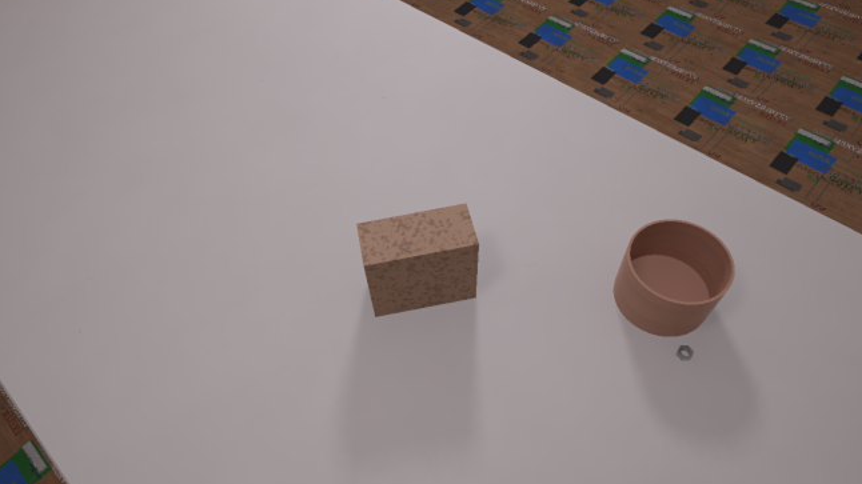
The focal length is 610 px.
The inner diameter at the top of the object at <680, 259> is 2.6 inches.
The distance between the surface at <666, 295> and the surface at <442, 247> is 7.0 inches.
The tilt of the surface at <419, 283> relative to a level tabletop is 90 degrees.
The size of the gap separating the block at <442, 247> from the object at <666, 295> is 4.1 inches.
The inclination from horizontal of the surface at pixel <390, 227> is 0 degrees.
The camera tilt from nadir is 34 degrees.
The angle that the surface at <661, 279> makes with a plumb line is 90 degrees.
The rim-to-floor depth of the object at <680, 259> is 1.7 inches.
